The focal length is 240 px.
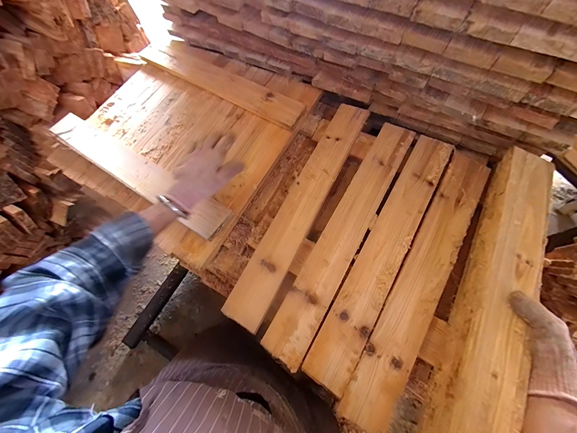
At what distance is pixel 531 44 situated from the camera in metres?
0.345

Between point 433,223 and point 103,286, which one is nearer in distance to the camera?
point 103,286

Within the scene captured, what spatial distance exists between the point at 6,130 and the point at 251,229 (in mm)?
721

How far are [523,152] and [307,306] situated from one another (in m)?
0.472

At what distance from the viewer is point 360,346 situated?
0.389 meters

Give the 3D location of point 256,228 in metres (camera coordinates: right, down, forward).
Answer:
(-0.064, 0.025, 0.497)

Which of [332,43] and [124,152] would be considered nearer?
[332,43]

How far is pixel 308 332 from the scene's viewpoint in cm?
40.1

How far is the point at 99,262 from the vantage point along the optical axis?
1.039 feet

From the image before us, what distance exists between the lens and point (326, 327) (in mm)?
399

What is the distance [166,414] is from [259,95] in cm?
60.2

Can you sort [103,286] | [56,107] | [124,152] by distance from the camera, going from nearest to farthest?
[103,286]
[124,152]
[56,107]

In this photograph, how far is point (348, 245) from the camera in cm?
45.7

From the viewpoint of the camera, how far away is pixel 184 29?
2.272 ft

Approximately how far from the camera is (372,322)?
0.402 metres

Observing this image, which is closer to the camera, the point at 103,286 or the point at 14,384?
the point at 14,384

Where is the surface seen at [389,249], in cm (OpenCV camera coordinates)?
(18.5, 6.0, 44.8)

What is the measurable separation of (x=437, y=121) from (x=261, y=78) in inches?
17.41

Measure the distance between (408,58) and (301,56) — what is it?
0.236 meters

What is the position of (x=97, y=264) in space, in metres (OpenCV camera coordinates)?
(-0.244, 0.062, 0.313)

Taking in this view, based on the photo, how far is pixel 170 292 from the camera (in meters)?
1.174

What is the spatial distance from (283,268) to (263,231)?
0.090 meters

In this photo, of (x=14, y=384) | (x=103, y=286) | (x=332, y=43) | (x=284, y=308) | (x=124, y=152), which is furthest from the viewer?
(x=124, y=152)
